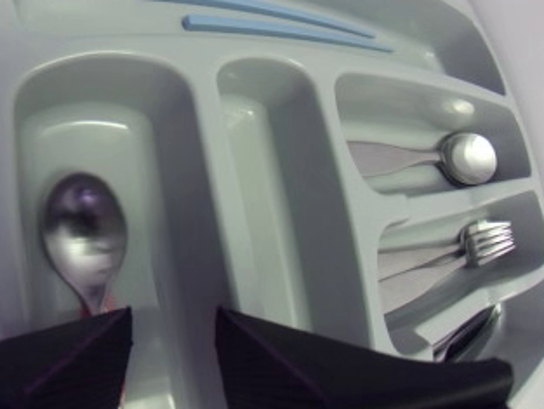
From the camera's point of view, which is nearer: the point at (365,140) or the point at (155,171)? point at (155,171)
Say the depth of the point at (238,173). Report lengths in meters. 0.159
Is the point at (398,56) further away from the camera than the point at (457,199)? yep
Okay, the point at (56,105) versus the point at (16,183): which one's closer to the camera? point at (16,183)
